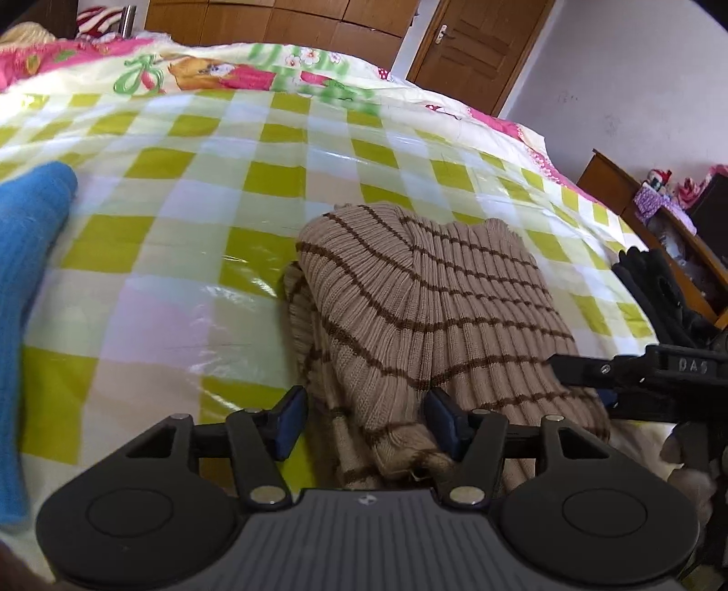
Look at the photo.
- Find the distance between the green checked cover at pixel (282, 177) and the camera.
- about 28.3 cm
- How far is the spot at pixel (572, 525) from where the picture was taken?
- about 4.6 cm
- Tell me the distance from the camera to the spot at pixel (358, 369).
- about 13.4 cm
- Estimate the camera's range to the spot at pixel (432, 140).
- about 46.6 cm
